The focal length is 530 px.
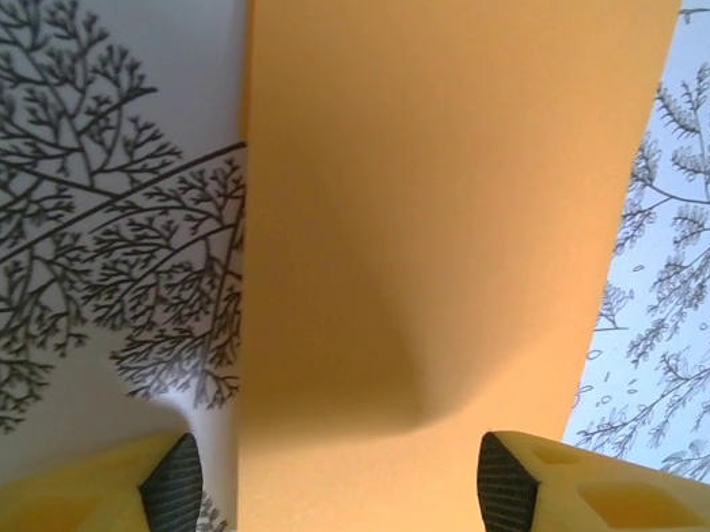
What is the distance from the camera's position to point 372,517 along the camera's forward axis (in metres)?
0.127

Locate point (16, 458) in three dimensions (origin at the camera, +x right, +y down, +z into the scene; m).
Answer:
(-0.052, 0.029, 0.078)

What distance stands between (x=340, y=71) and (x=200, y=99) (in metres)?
0.023

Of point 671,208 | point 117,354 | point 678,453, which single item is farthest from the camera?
point 678,453

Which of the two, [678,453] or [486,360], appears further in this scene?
[678,453]

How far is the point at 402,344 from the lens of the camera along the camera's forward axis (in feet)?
0.365

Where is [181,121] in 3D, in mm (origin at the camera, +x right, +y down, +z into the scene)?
(-25, -21, 74)

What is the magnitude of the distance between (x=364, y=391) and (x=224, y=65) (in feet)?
0.224

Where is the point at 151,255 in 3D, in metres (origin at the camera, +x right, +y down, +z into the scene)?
(-0.031, -0.002, 0.078)

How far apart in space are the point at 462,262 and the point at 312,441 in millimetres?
48

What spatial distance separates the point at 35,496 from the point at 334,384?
5.4 cm

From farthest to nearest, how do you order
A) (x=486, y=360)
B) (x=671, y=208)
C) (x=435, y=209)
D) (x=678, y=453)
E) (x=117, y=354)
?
(x=678, y=453)
(x=671, y=208)
(x=486, y=360)
(x=435, y=209)
(x=117, y=354)

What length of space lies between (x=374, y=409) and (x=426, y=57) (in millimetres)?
70

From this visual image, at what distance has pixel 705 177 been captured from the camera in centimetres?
15.4

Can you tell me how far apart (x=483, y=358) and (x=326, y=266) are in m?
0.053

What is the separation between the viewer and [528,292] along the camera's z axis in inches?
5.05

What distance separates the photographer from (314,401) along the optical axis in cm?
10.4

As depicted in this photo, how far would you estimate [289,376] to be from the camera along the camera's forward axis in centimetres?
9.9

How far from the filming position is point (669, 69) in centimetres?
12.8

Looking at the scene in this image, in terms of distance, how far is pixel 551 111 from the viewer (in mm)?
112

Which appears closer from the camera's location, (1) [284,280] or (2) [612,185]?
(1) [284,280]

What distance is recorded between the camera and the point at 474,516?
0.151 m

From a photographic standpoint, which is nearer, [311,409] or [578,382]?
[311,409]
